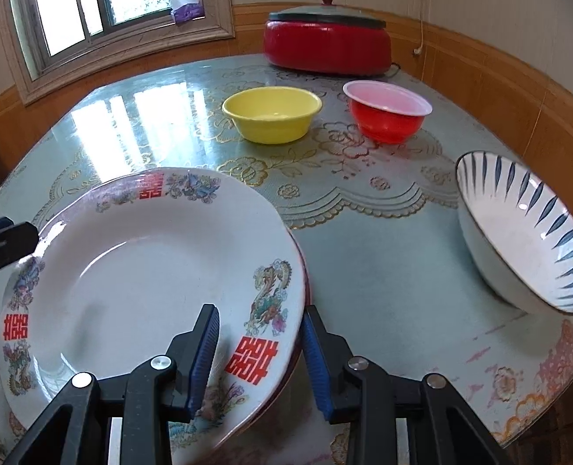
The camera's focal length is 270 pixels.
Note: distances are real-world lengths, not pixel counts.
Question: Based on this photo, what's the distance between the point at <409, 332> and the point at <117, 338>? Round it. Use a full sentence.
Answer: The distance separating the point at <409, 332> and the point at <117, 338> is roughly 19 centimetres.

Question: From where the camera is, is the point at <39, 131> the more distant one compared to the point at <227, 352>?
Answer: Yes

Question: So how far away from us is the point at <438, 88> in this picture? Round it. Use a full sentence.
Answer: From the lens, the point at <438, 88> is about 125 centimetres away.

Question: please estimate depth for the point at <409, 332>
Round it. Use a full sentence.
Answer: The range from the camera to the point at <409, 332> is 16 centimetres.

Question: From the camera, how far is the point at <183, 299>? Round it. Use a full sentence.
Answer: The distance between the camera and the point at <183, 299> comes out to 15 centimetres.

